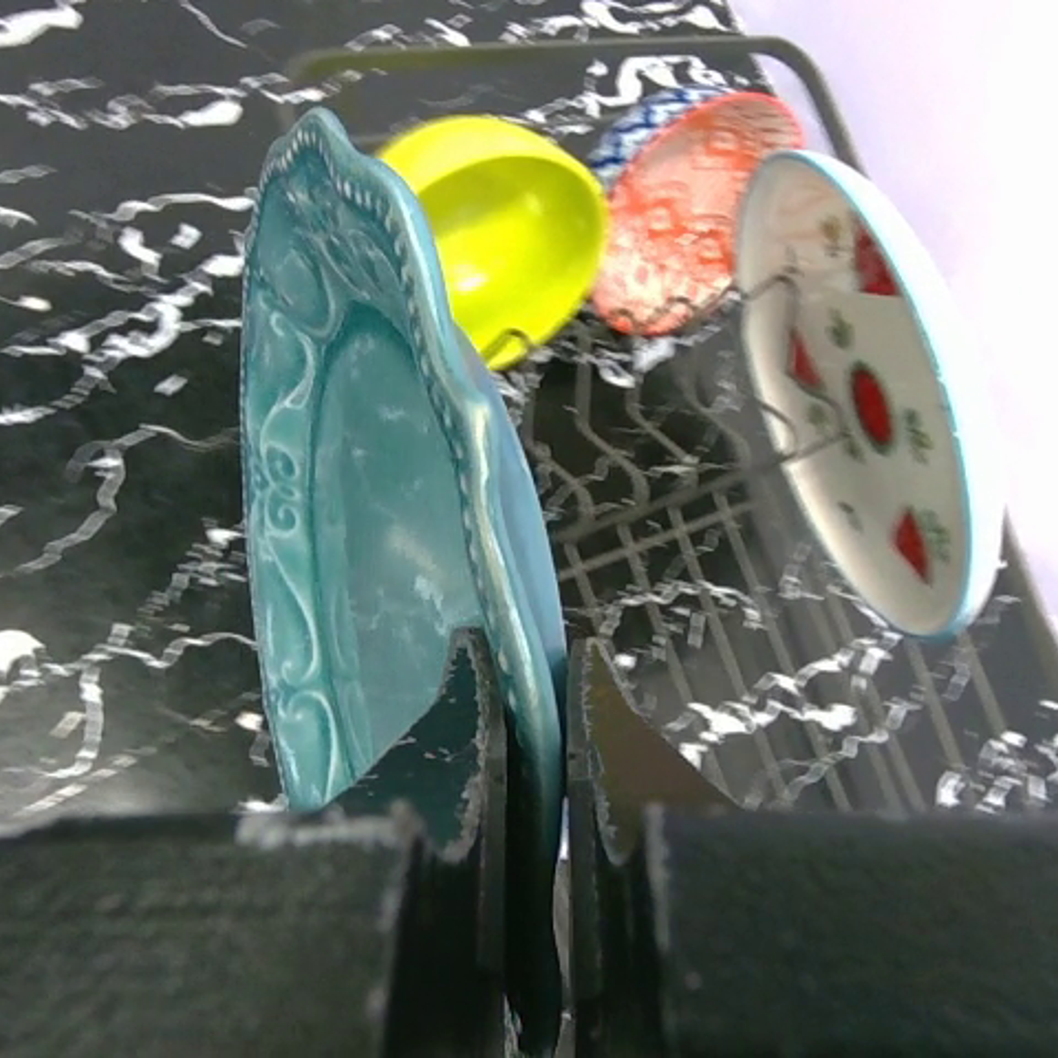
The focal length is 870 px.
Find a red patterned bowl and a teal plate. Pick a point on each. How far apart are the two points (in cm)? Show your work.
Red patterned bowl: pixel (677, 197), depth ≈ 42.5 cm
Teal plate: pixel (397, 534), depth ≈ 18.2 cm
Gap in the image plane ≈ 19.3 cm
Depth gap = 42.5 - 18.2 = 24.3 cm
Straight-line distance = √(gap in the image plane² + depth gap²) = √(19.3² + 24.3²) = 31.0 cm
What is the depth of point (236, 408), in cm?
36.8
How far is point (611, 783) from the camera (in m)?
0.08
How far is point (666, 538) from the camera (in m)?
0.44
